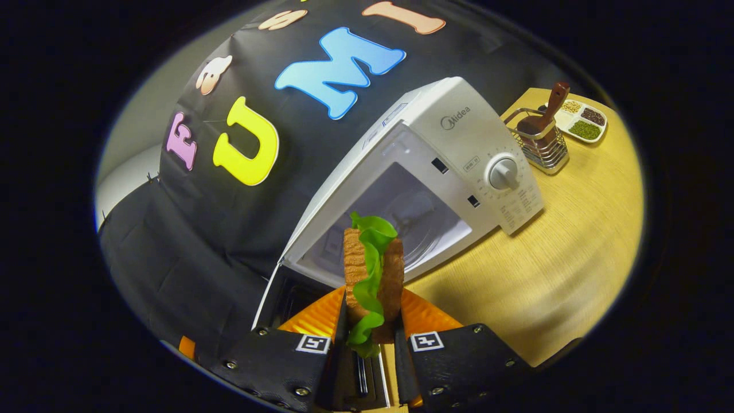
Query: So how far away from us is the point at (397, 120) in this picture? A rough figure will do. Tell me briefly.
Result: I'd say 6 inches.
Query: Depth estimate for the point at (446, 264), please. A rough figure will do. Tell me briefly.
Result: Somewhere near 11 inches.
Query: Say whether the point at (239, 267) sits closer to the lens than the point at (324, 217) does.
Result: No.
